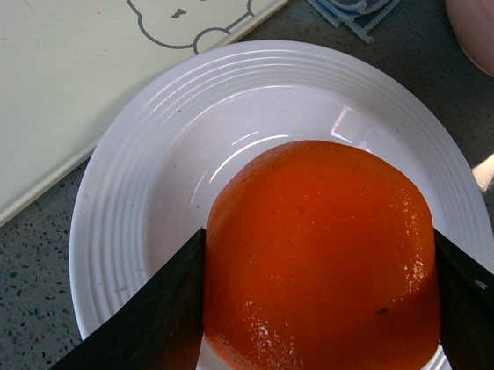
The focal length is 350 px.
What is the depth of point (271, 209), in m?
0.085
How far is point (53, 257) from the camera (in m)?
0.168
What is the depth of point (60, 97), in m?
0.197
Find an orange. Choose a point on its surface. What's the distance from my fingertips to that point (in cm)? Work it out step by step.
Where the fingertips would meet: pixel (311, 240), depth ≈ 10.2 cm
Orange: pixel (321, 278), depth ≈ 8.1 cm
Ahead = object depth − fingertip depth = 8.1 − 10.2 = -2.1 cm
Right of the fingertips ≈ 0.0 cm
Down from the fingertips ≈ 0.4 cm
Straight-line distance = √(ahead² + right² + down²) = √((-2.1)² + 0.0² + 0.4²) = 2.1 cm
